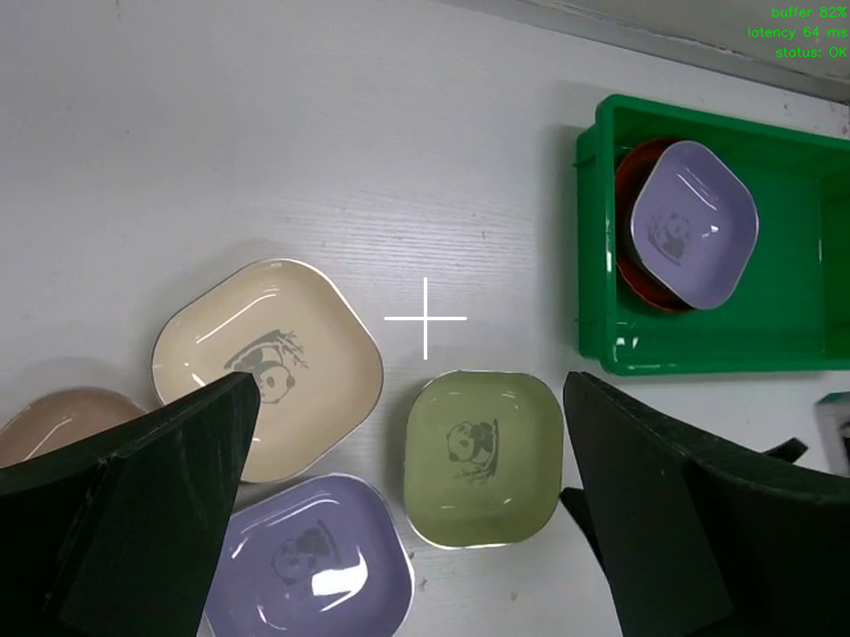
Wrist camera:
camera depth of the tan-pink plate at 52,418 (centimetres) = 34.0
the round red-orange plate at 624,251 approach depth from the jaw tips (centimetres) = 26.4
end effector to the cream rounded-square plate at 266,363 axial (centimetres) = 14.8
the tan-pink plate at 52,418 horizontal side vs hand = left
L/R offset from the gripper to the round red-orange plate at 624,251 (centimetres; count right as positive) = 18.4
